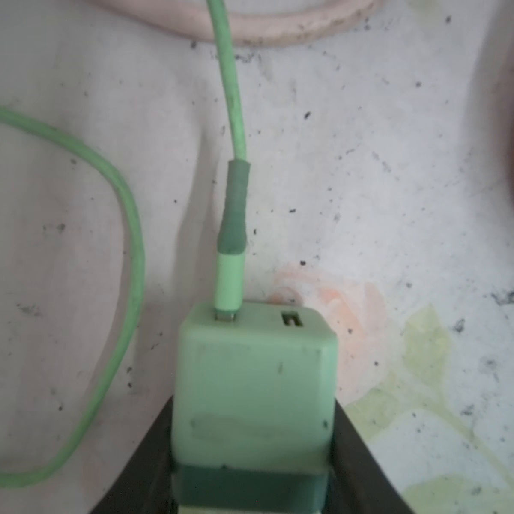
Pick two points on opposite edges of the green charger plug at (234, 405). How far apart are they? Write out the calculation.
Actual size ≈ 3.9 cm
Edges: (173, 401), (333, 412)
Size in the image = √((333 − 173)² + (412 − 401)²) = 160 px
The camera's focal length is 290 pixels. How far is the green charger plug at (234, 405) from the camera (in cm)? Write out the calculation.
Depth = focal length × actual size / size in the image = 290 × 3.9 / 160 = 7.1 cm
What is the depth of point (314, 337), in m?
0.071
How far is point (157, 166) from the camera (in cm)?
9.0
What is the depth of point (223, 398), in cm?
6.9
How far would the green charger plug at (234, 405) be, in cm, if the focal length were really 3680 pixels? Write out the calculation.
Depth = focal length × actual size / size in the image = 3680 × 3.9 / 160 = 89.7 cm
